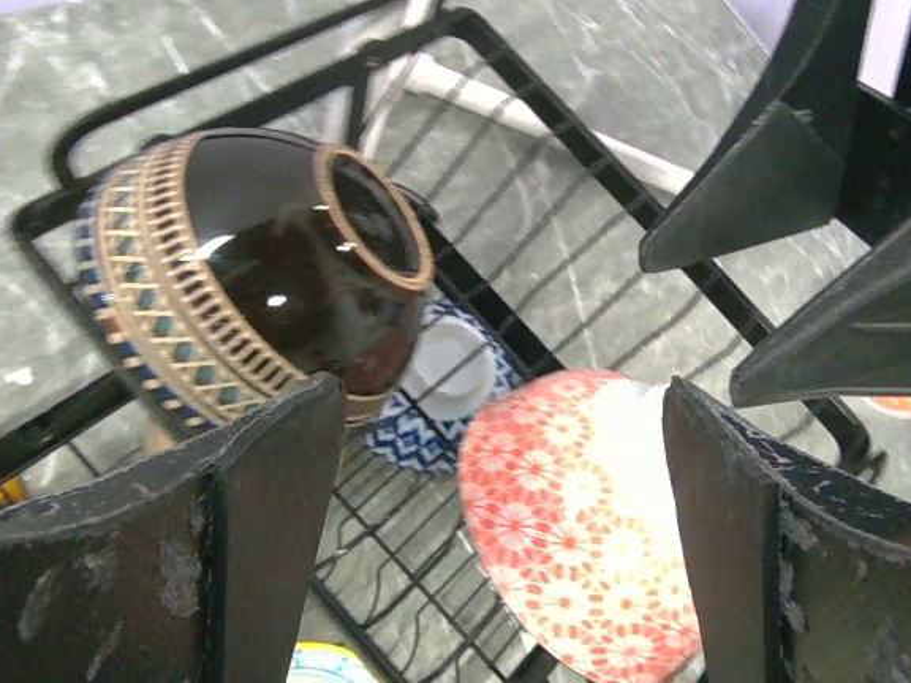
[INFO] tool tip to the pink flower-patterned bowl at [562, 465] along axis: 15 mm
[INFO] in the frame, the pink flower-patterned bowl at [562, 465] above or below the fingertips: below
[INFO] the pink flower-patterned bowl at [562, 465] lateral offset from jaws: right: 16 mm
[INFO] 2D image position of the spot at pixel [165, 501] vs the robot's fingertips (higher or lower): lower
